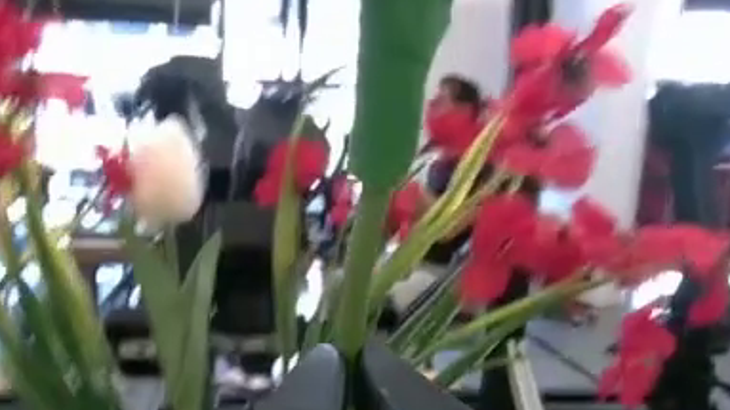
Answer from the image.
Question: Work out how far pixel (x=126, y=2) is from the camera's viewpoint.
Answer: Approximately 355.2 cm.

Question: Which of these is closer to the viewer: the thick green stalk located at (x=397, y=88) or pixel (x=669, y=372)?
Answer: The thick green stalk located at (x=397, y=88).

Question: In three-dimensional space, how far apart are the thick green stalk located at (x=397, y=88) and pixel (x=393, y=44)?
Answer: Approximately 0.6 cm.

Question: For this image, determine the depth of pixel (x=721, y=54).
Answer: Approximately 434.1 cm.

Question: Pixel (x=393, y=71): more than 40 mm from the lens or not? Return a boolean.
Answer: True

